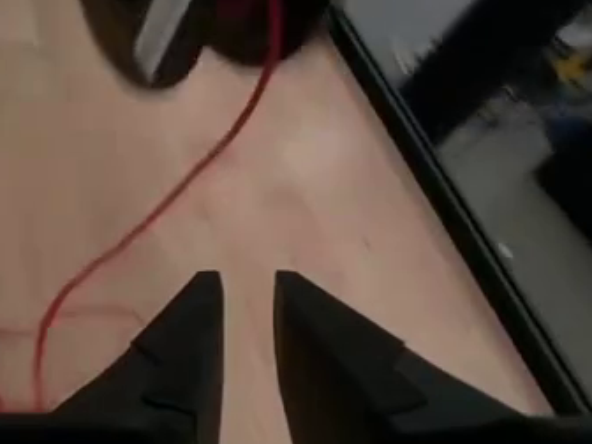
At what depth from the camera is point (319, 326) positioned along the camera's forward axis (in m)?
0.082

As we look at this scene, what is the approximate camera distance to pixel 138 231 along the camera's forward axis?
0.359 m

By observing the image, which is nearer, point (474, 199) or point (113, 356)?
point (113, 356)

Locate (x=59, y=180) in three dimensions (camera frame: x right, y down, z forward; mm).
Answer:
(-153, -26, 349)

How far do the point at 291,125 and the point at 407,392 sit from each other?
0.435m

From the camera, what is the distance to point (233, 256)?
0.386 m

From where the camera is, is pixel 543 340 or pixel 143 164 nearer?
pixel 143 164

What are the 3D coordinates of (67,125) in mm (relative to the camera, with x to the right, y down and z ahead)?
(-158, -66, 374)

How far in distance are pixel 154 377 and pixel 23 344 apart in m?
0.261

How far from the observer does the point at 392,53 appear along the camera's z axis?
90.60 inches

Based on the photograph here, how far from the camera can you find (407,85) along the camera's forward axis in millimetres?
1133

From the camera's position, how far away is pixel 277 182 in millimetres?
445

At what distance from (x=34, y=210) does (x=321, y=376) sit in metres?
0.299

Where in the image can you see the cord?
(154,212)

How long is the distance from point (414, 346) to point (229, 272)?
142 millimetres

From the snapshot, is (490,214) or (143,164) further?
(490,214)

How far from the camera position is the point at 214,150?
0.428 meters

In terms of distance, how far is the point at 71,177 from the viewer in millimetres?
355
